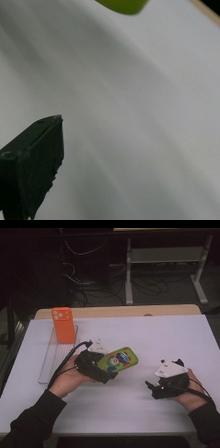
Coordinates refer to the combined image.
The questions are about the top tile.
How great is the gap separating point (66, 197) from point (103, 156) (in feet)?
0.127

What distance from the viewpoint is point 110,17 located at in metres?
0.261

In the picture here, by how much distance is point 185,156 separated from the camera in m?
0.174

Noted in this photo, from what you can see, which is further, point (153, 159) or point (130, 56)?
point (130, 56)

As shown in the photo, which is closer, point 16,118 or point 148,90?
point 16,118

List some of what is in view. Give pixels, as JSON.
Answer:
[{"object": "case", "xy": [124, 4]}]

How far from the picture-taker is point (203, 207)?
152 millimetres

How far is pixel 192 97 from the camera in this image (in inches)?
8.65

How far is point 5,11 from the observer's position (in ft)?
0.698

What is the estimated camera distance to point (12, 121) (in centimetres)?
15.2

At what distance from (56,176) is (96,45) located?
14.6 centimetres

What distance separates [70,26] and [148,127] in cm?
14.5

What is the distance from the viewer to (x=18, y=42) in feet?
0.640

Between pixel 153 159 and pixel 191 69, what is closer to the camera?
pixel 153 159

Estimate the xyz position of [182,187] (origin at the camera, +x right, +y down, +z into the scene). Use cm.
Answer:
(5.9, 6.3, 15.7)

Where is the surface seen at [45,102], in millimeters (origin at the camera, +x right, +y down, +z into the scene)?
(-52, -6, 168)

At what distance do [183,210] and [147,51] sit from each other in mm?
177

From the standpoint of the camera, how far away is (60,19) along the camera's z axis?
23.0 cm
